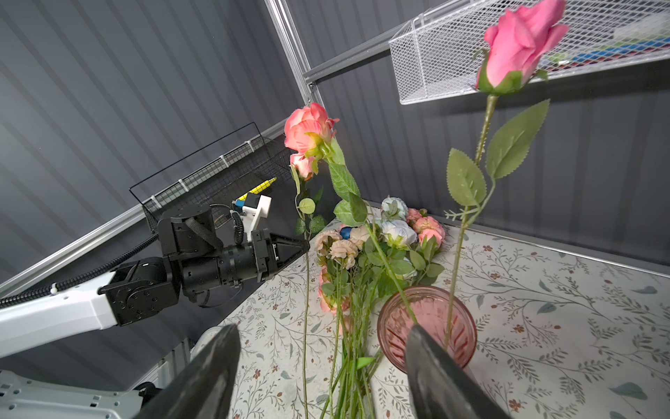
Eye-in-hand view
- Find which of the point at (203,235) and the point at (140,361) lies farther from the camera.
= point at (140,361)
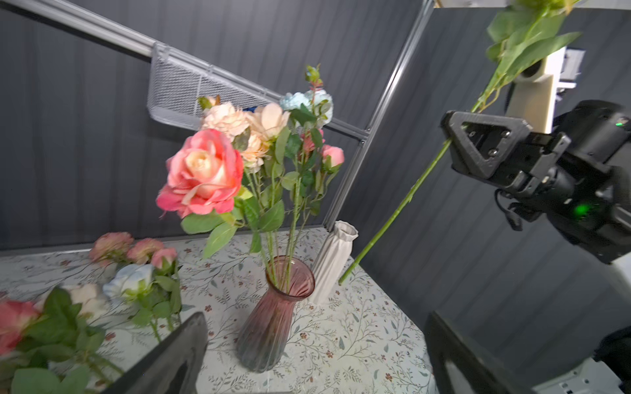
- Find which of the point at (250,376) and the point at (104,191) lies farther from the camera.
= point at (104,191)
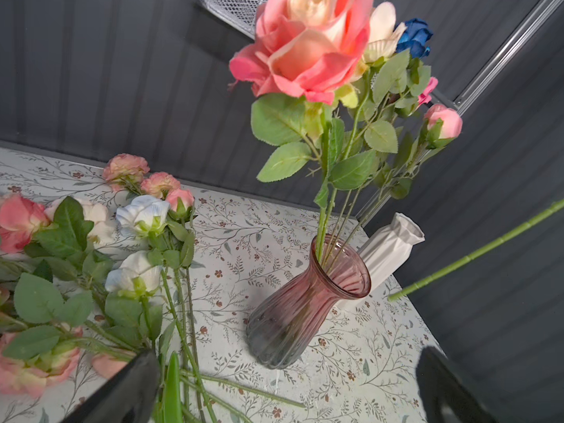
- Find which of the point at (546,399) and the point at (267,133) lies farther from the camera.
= point at (546,399)
